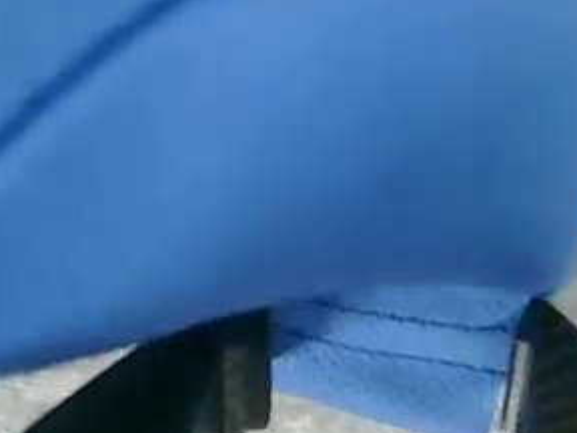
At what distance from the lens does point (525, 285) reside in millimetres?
111

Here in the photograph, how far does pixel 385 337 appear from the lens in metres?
0.120

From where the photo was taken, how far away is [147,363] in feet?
0.378

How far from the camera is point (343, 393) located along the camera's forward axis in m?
0.124

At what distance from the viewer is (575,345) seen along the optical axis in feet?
0.366

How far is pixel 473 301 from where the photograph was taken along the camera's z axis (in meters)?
0.116

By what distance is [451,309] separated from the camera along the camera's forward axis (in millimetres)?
117

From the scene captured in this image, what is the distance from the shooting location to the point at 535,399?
10.4 cm
